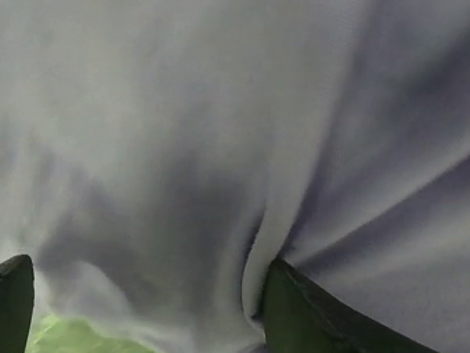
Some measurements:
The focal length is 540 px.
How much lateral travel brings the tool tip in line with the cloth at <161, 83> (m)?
0.004 m right
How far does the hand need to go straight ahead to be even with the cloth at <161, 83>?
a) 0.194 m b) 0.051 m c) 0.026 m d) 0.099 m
c) 0.026 m
